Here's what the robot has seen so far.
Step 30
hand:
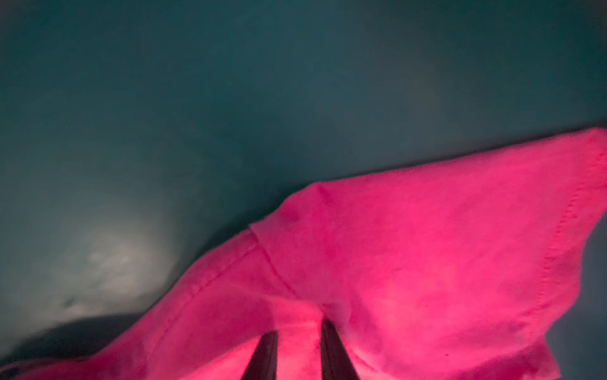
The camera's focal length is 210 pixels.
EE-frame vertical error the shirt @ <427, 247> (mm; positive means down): -21
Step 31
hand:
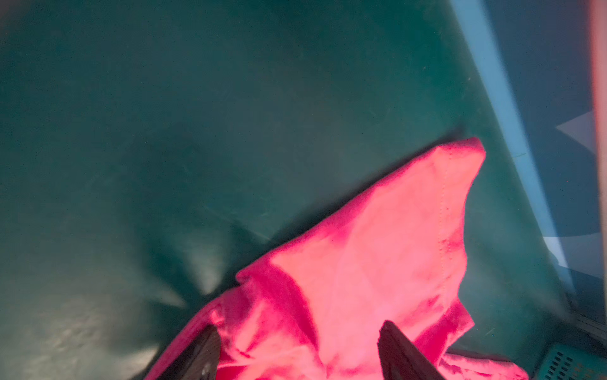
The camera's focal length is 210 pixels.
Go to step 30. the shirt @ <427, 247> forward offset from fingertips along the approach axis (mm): 22
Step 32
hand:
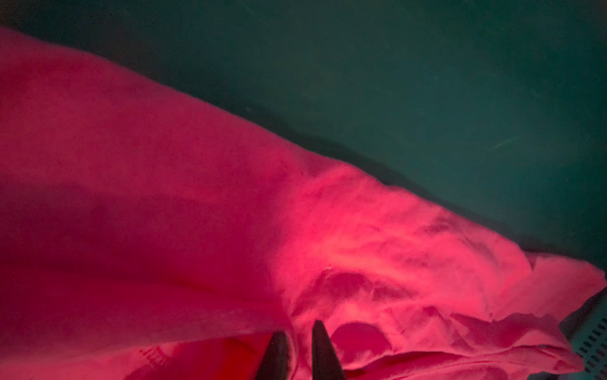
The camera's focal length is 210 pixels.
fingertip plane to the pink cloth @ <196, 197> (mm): 20
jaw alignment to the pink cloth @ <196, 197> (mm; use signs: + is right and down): [-43, -49]
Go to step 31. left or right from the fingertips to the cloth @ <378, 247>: right
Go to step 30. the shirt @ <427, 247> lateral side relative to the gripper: right
